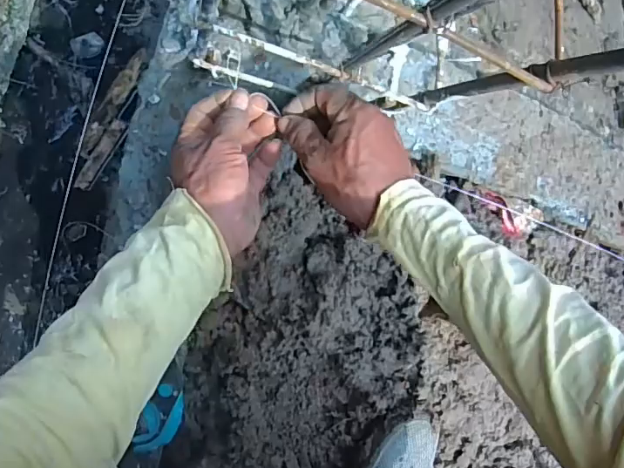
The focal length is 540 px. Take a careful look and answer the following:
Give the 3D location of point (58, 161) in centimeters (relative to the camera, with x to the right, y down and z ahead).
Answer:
(-52.1, -15.9, 102.1)

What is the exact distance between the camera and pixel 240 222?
0.393 m

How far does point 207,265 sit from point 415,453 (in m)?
0.355

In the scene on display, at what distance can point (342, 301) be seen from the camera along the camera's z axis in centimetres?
56.6

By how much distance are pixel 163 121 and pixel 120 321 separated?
0.261 metres

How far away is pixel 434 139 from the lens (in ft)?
1.984

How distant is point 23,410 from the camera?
0.257 metres

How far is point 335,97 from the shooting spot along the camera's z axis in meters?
0.398

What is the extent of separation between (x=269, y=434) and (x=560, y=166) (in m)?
0.496

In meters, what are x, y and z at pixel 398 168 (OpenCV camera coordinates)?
(0.062, -0.047, 0.380)

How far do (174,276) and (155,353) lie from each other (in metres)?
0.053

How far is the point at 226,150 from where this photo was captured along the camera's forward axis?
0.388 metres

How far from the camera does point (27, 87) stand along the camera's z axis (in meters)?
0.978

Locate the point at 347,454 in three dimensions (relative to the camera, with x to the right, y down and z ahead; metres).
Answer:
(0.046, 0.248, 0.573)

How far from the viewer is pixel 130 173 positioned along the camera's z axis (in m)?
0.501

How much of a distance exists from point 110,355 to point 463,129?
48.0 centimetres

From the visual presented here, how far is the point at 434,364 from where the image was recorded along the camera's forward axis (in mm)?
590
